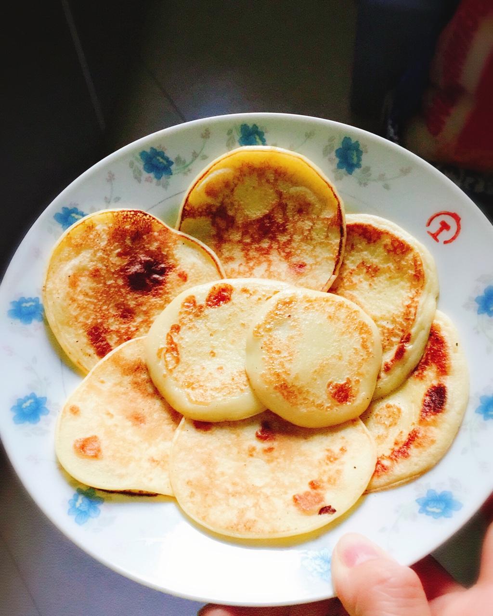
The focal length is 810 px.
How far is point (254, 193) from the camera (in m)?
0.352
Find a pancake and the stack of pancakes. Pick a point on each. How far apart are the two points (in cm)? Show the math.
Pancake: pixel (269, 473), depth ≈ 33.8 cm
Stack of pancakes: pixel (253, 350), depth ≈ 33.9 cm
Gap in the image plane ≈ 5.2 cm
Depth gap = 33.9 − 33.8 = 0.1 cm
Straight-line distance = √(gap in the image plane² + depth gap²) = √(5.2² + 0.1²) = 5.2 cm
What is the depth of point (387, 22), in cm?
39.3
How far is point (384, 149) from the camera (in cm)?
35.3
